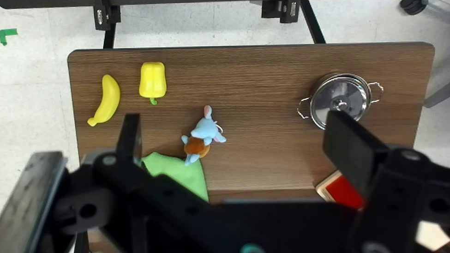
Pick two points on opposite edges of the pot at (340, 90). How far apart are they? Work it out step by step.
Actual span ~ 10.4 cm
Edges: (314, 122), (362, 78)
Span in pixels = sqrt((362 - 314)**2 + (122 - 78)**2) = 65 px
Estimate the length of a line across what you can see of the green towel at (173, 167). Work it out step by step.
Actual span ~ 12.2 cm
Edges: (148, 155), (205, 182)
Span in pixels = sqrt((205 - 148)**2 + (182 - 155)**2) = 63 px
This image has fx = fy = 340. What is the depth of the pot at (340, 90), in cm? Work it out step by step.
Depth = focal length * actual span / span in pixels = 340 * 10.4 / 65 = 54.4 cm
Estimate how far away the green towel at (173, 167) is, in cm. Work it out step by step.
Depth = focal length * actual span / span in pixels = 340 * 12.2 / 63 = 65.8 cm
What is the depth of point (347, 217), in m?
0.094
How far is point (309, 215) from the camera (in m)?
0.094
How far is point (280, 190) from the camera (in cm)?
67.3
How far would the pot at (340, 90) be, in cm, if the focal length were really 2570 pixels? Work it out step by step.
Depth = focal length * actual span / span in pixels = 2570 * 10.4 / 65 = 411.2 cm
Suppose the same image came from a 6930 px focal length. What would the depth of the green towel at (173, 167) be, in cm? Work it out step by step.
Depth = focal length * actual span / span in pixels = 6930 * 12.2 / 63 = 1342.0 cm
